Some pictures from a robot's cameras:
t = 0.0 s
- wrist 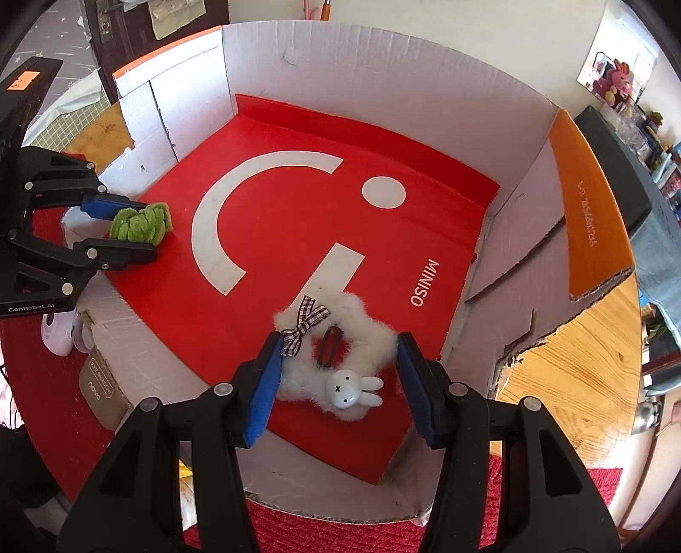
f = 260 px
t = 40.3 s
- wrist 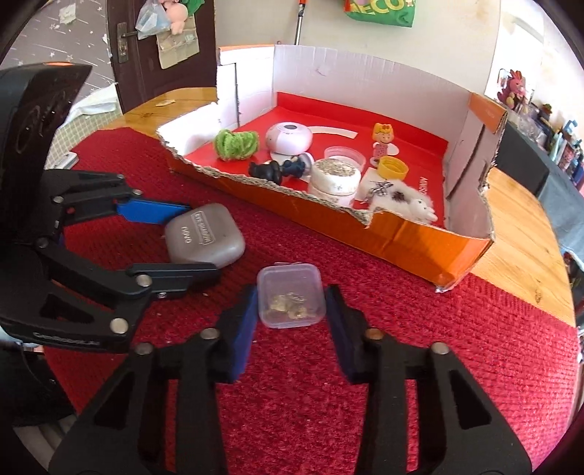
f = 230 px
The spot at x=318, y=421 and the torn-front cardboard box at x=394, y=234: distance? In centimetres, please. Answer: 10.0cm
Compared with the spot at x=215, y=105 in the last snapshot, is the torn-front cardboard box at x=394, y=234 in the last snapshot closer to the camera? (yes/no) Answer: yes
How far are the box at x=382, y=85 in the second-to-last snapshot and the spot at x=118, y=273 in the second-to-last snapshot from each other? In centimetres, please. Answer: 24.6cm
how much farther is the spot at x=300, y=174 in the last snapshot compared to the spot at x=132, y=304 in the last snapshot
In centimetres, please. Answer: 10.2cm
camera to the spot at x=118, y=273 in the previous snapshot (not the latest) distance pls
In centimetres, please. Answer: 15.0cm
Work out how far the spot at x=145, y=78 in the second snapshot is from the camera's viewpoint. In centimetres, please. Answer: 88.1cm
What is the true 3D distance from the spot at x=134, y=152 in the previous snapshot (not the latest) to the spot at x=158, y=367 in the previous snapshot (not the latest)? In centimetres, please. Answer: 17.7cm
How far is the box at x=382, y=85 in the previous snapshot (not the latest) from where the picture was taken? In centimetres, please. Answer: 16.1cm
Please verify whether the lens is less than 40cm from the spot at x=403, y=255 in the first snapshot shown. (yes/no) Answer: yes
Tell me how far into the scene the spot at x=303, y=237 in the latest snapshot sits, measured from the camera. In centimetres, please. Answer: 15.3cm
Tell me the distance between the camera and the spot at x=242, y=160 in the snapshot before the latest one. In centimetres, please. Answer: 20.5cm
